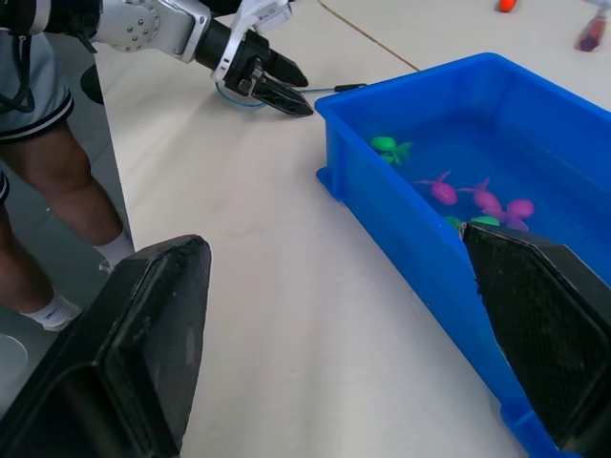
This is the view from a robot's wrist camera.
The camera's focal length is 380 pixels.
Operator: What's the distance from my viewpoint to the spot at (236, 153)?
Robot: The distance between the lens and the spot at (236, 153) is 0.393 metres.
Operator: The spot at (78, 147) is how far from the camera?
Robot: The range from the camera to the spot at (78, 147) is 0.818 metres.
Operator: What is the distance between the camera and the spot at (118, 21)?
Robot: Seen from the camera, the spot at (118, 21) lies at a depth of 0.348 metres.
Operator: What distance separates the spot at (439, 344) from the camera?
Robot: In camera coordinates, the spot at (439, 344) has a depth of 0.245 metres.
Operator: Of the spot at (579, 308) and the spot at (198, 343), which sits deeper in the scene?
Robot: Comparing the spot at (198, 343) and the spot at (579, 308), the more distant object is the spot at (198, 343).
